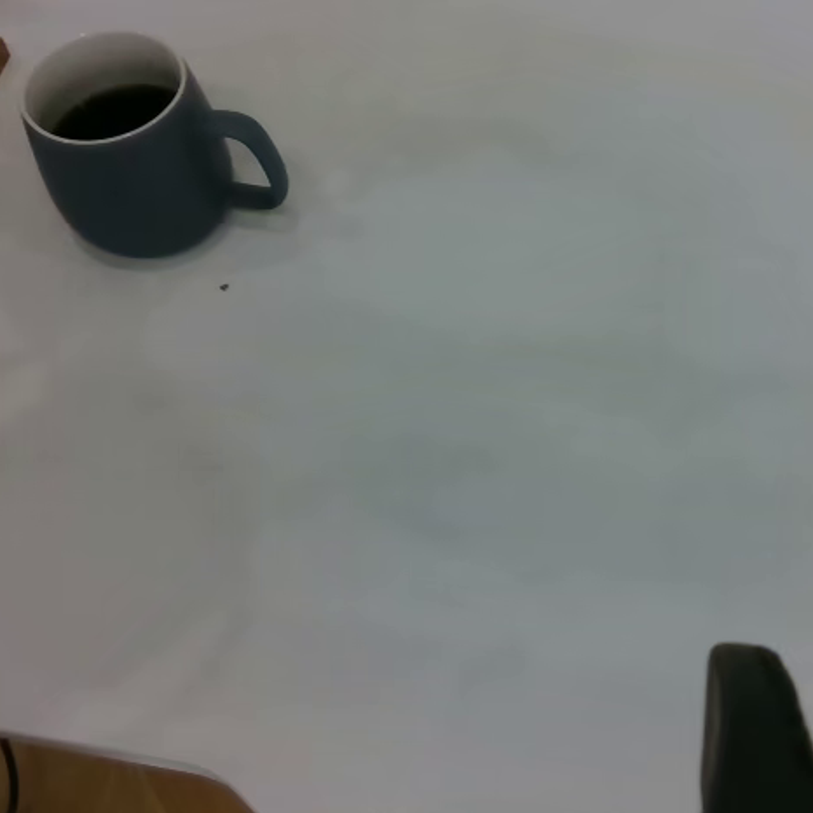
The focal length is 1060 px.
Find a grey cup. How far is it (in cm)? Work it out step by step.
Position in the image: (126, 157)
Endpoints: (45, 186), (210, 107)
Size in pixels = sqrt((210 - 45)^2 + (186 - 107)^2) = 183 px
Physical size: about 9.7 cm
Distance = focal length * physical size / size in pixels = 1060 * 9.7 / 183 = 56.2 cm
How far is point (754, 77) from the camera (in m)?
0.67
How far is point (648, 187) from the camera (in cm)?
62.5
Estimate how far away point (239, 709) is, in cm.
46.7
